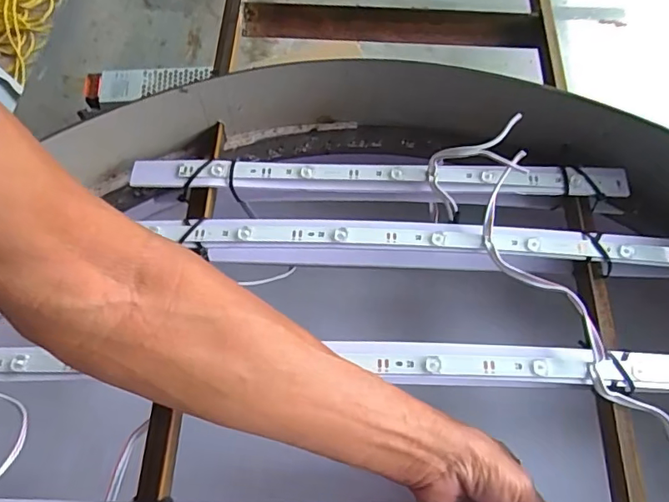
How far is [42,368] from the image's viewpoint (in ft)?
1.263

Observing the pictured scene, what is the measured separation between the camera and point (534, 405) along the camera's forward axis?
45.1 centimetres

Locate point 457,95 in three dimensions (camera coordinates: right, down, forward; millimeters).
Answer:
(106, -135, 443)

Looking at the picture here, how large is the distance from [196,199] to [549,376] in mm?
315

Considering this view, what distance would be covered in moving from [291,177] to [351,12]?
0.692 ft

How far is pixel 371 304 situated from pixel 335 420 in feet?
0.983

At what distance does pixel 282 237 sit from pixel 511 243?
0.602 ft

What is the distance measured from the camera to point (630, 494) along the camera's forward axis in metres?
0.372

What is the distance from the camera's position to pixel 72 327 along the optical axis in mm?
243

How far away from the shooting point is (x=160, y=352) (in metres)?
0.264

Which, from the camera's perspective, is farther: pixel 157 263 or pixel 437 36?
pixel 437 36

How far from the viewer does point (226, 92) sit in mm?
449

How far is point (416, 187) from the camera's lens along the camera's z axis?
43.7cm

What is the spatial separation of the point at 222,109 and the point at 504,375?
0.328 m

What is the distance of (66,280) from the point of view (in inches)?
9.08

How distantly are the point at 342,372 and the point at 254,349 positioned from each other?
68 mm

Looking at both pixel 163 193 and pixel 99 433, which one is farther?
pixel 99 433

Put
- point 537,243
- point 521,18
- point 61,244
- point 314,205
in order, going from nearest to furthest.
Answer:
point 61,244 < point 537,243 < point 314,205 < point 521,18

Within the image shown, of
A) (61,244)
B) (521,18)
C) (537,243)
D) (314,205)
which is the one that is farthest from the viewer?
(521,18)

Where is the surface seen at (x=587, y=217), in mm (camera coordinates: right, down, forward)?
(231, -31, 466)

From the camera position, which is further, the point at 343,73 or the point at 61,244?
the point at 343,73

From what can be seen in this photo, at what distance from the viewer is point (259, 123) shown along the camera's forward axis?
487mm

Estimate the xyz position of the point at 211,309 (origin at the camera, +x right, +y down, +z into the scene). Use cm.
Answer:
(-6.6, 3.1, 27.3)
